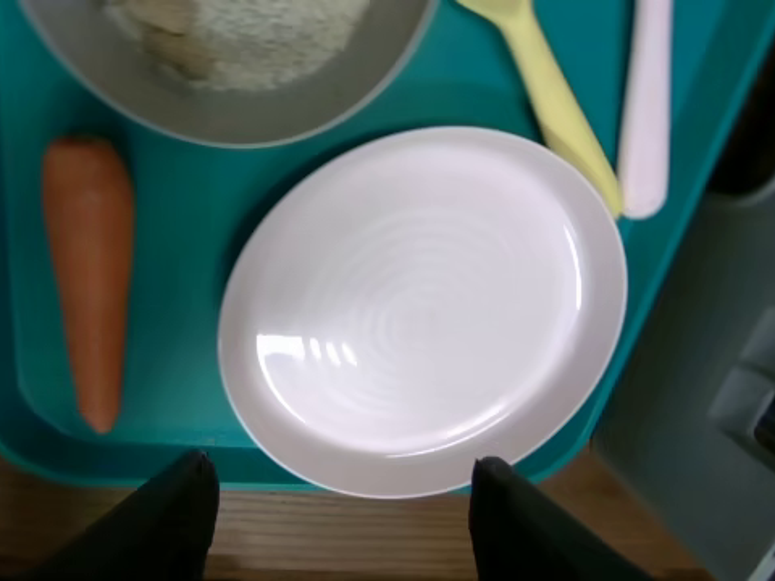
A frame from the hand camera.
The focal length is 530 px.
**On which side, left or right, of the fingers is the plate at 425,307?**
right

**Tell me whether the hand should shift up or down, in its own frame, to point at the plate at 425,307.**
down

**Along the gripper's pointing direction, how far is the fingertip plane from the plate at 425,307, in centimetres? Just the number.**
14.7

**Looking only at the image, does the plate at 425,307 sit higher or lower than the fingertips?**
higher

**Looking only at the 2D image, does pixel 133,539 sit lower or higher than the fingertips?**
lower

